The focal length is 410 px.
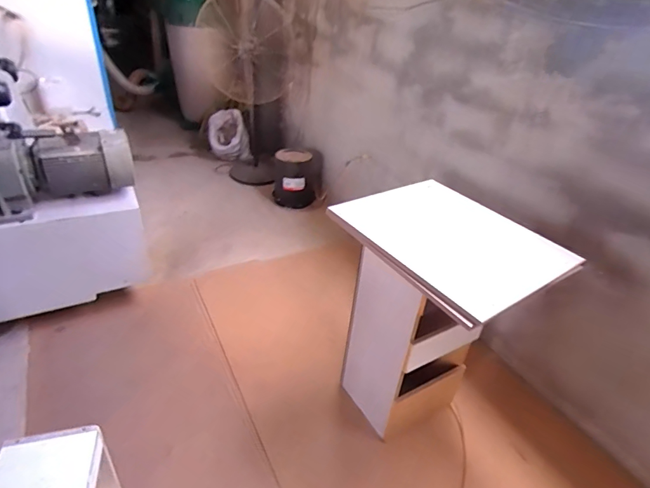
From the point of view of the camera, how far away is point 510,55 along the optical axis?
5.491 feet

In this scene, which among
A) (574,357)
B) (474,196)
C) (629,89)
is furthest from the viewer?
(474,196)

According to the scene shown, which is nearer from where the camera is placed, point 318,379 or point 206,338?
point 318,379

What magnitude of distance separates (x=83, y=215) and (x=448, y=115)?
179.2 cm

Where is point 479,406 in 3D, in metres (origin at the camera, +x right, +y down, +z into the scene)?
(0.683, 0.715, 1.795)

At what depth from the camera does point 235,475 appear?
1.529 m

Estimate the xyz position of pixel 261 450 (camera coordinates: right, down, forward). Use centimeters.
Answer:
(-25.1, 81.4, 162.7)

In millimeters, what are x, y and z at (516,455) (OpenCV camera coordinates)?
(756, 833, 1604)

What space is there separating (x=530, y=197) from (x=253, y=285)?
147.1 cm

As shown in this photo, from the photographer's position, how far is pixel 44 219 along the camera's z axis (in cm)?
178.3

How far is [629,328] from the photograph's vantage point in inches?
59.90

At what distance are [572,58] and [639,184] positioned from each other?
50.7 cm

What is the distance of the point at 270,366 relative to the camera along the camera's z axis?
195.2 cm

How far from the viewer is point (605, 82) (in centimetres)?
140.1

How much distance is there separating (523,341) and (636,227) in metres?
0.733

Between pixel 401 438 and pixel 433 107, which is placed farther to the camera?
pixel 433 107

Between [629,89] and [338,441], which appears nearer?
[629,89]

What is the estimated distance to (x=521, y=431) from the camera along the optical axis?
1709mm

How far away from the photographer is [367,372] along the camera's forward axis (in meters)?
1.644

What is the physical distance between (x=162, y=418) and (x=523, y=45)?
212.7 cm

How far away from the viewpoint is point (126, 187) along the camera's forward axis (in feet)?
6.306

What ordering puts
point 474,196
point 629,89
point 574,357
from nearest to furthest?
1. point 629,89
2. point 574,357
3. point 474,196

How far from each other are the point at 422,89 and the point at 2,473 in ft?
7.472
